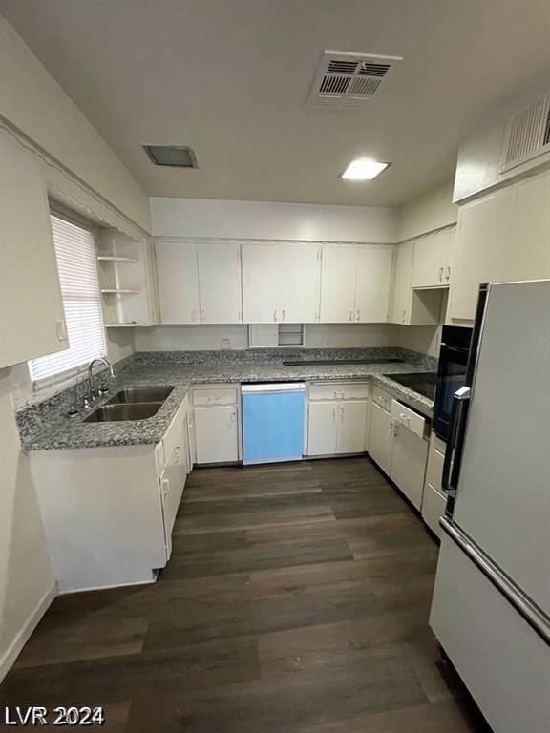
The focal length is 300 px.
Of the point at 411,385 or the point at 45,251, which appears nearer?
the point at 45,251

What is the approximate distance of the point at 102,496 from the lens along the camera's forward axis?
167 centimetres

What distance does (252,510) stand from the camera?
8.00ft

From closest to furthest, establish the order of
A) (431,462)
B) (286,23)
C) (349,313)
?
(286,23), (431,462), (349,313)

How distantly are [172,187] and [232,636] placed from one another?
3.18m

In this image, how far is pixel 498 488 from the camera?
3.44 feet

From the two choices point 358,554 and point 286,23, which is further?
point 358,554

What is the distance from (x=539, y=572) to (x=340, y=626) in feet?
3.53

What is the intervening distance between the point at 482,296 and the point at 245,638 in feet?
6.24

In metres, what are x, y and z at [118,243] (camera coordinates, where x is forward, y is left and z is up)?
(2.66, 1.37, 1.08)

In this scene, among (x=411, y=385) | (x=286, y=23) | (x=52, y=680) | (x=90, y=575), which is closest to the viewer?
(x=286, y=23)

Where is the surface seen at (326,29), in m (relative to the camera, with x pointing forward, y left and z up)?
(1.09, -0.18, 1.22)

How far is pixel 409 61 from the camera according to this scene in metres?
1.24

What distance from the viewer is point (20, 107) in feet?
3.76

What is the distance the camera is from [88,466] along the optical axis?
1.63 m

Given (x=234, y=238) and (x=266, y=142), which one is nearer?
(x=266, y=142)

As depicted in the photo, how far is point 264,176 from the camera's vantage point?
2.37 m

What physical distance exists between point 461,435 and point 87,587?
2154 millimetres

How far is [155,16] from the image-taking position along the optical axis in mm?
1049

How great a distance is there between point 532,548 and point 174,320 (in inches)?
117

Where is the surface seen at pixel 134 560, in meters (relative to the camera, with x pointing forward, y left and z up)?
(1.77, 0.82, -1.14)

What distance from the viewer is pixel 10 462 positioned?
1.43m

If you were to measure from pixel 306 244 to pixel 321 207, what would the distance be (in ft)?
1.25
